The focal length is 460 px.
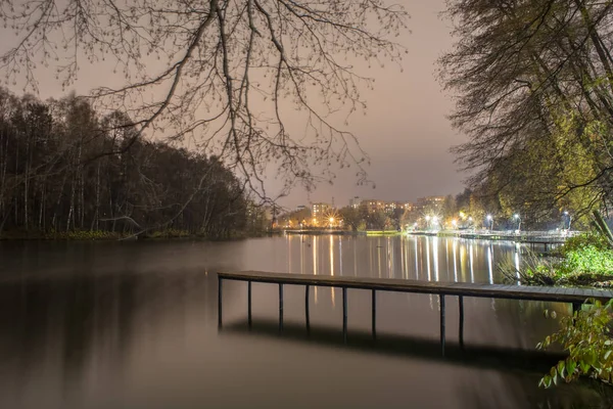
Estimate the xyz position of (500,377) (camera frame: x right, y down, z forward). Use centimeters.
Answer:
(309, 276, 739)

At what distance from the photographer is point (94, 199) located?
4.78 metres

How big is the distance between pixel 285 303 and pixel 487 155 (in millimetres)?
7400

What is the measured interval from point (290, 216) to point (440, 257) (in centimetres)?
3169

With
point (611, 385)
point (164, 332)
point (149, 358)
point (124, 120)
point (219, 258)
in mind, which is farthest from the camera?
point (219, 258)

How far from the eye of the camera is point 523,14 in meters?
5.80

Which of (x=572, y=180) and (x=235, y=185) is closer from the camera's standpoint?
(x=235, y=185)

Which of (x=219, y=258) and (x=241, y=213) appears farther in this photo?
(x=219, y=258)

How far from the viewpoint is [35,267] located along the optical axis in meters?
24.5

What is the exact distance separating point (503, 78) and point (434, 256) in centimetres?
2598

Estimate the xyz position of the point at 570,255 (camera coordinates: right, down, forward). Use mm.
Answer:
(8053, 1542, 14141)

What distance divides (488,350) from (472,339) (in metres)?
0.83

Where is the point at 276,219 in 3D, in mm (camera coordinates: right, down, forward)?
(-177, 87, 2727)

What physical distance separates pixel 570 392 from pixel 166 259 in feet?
94.1

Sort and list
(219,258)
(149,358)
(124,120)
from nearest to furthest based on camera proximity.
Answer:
1. (124,120)
2. (149,358)
3. (219,258)

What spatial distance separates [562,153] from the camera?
8.47 metres

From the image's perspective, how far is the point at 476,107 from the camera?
11.7 metres

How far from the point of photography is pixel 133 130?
2.47 meters

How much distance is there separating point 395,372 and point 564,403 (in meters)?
2.56

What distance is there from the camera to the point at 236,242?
200 feet

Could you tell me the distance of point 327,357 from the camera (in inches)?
347

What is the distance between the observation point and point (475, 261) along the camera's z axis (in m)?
28.1

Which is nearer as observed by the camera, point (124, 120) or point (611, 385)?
point (124, 120)
